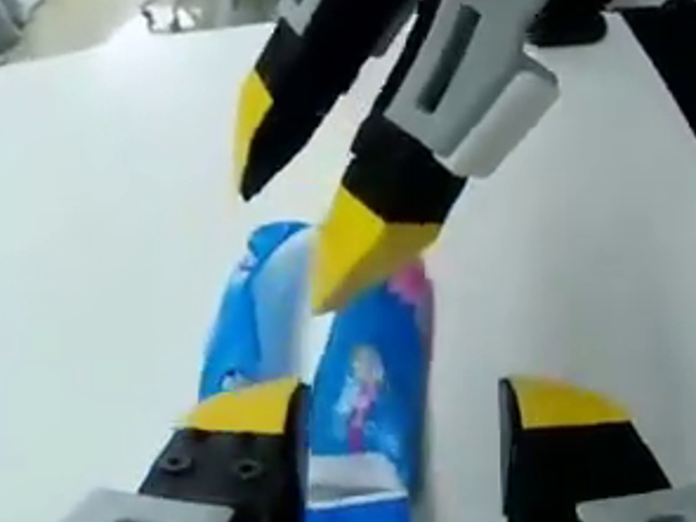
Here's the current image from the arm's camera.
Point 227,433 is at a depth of 8.8 cm.
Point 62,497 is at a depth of 23.1 cm.
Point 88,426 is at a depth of 25.8 cm.
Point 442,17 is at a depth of 10.6 cm.
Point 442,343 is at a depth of 26.3 cm.
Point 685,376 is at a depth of 22.0 cm.
